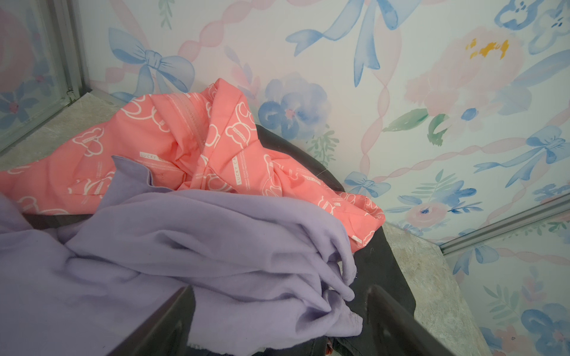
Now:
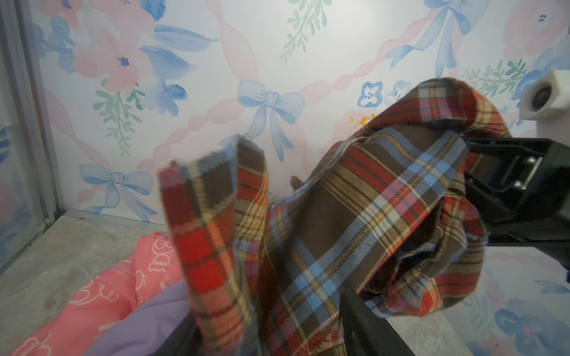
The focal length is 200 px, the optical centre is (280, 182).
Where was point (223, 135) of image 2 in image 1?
[294, 27]
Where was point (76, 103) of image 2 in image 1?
out of view
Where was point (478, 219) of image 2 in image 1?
moved
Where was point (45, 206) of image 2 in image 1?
[70, 78]
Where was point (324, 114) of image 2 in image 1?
[439, 25]
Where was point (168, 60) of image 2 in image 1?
out of view
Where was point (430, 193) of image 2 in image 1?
moved
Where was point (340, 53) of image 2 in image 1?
out of view
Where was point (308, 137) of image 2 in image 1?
[401, 59]
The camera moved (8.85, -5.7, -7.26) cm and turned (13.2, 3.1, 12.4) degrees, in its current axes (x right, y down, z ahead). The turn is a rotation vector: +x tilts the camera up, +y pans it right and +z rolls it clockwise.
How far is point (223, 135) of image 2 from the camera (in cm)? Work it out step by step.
Match in image 1: (294, 27)
Lens distortion: small, but non-square pixels can throw off triangulation
Depth ≈ 44.6 cm
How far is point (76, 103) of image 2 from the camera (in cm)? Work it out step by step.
Match in image 1: out of view, so can't triangulate
Depth ≈ 36.9 cm
